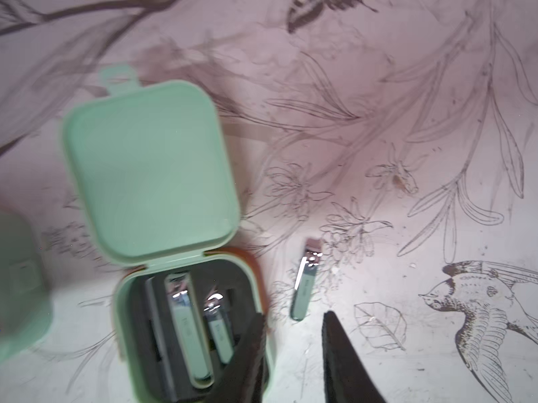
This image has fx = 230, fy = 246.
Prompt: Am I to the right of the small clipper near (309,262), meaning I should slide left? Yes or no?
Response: no

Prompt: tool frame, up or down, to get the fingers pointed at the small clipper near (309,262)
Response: down

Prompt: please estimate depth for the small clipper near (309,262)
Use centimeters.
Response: 17.6 cm

